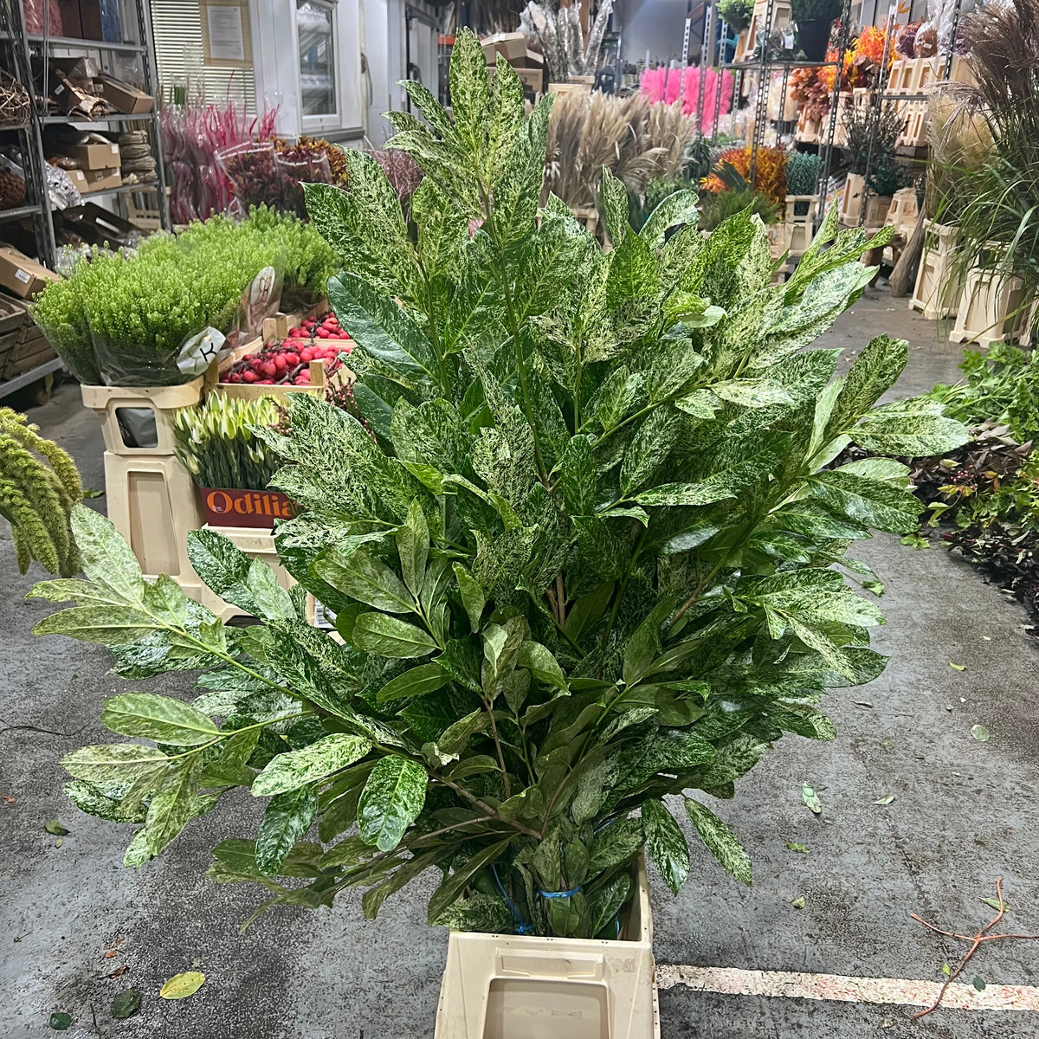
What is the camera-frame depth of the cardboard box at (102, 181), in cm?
527.3
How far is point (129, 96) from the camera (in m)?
5.348
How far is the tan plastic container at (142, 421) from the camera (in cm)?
261.7
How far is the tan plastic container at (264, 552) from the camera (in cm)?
252.3
